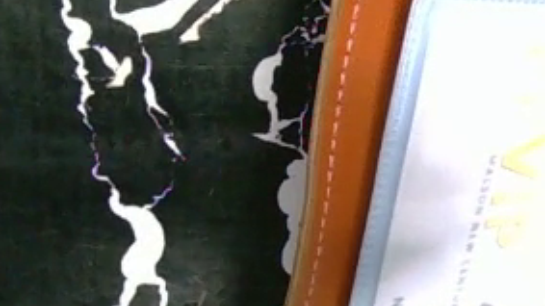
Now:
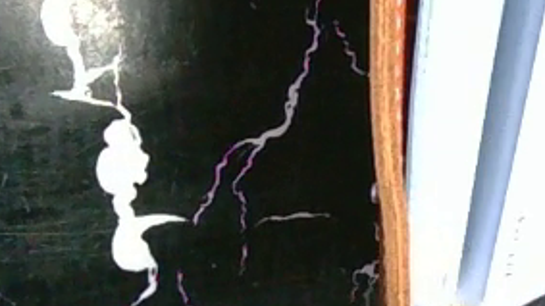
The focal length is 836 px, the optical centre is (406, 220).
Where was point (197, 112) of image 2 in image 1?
hidden
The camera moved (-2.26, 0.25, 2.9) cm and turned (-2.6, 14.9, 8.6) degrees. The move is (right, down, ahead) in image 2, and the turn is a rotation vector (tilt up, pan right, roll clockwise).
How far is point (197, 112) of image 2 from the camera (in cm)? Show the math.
Match in image 1: hidden, so can't triangulate
Depth ≈ 14.2 cm
